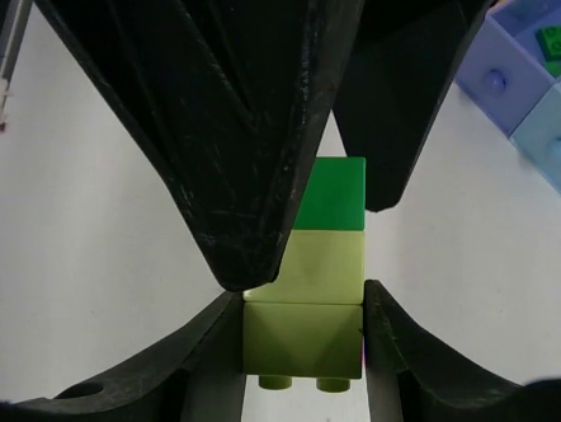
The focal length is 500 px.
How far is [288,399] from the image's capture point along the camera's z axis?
0.33 metres

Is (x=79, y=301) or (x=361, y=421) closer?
(x=361, y=421)

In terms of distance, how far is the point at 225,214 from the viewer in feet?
0.34

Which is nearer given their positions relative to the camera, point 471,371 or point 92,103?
point 471,371

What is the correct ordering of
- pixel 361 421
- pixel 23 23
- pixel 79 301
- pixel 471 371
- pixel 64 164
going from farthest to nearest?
pixel 23 23 → pixel 64 164 → pixel 79 301 → pixel 361 421 → pixel 471 371

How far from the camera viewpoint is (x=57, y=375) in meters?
0.33

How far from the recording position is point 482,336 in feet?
1.14

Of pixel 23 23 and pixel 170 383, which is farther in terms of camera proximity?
pixel 23 23

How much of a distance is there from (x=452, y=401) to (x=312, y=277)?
7.1 centimetres

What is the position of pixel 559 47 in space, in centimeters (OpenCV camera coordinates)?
(24.7, -14.5, 42.7)

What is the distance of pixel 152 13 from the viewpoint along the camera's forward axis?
9.1cm

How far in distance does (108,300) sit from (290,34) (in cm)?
30.9

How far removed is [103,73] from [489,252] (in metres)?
0.34

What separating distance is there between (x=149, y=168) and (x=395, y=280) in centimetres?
20.3

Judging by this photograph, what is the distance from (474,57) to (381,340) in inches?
14.07

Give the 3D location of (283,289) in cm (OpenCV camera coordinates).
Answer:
(0.1, 2.0, 13.1)

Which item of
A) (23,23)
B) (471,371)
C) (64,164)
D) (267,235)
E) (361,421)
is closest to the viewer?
(471,371)

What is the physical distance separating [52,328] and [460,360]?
0.32 m

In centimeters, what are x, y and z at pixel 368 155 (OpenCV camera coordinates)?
(3.3, -2.0, 18.3)

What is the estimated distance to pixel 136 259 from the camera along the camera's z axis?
0.36 meters

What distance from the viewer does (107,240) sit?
36.9cm

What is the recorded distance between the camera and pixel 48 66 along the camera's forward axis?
1.389 ft

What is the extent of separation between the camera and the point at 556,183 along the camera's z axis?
390mm
